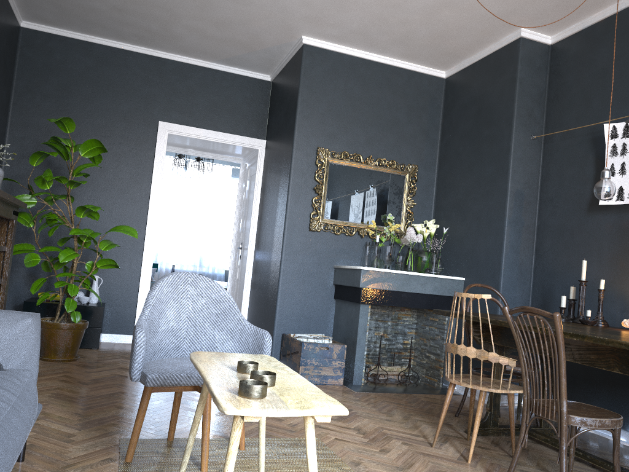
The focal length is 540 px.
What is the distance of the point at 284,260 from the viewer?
191 inches

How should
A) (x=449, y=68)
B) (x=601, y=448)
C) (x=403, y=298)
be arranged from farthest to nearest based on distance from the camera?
(x=449, y=68) > (x=403, y=298) > (x=601, y=448)

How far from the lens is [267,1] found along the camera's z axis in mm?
4360

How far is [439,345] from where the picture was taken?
481 centimetres

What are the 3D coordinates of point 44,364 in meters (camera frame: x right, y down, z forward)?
(-2.02, 0.89, 4.07)

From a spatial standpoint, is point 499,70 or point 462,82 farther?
point 462,82

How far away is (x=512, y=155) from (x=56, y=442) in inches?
146

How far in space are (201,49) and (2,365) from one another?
4.26 m

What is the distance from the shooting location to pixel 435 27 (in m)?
4.52

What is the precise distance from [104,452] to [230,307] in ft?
2.75

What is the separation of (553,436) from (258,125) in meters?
4.16

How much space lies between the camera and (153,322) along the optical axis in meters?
2.46

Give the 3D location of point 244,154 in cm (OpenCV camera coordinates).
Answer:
(-85, -109, 659)

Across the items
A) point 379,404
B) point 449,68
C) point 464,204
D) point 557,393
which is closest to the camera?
point 557,393

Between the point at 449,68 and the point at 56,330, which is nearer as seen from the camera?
the point at 56,330

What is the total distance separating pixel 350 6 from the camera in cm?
430

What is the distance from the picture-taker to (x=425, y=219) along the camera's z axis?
5.34 metres

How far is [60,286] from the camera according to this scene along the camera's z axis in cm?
417

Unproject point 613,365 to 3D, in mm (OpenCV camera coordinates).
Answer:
(1341, 544, 2444)

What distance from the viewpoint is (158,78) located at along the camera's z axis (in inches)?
222

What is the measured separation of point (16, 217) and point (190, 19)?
2.26 m

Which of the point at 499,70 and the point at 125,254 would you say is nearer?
the point at 499,70

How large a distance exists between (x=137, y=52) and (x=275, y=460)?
4.57 metres
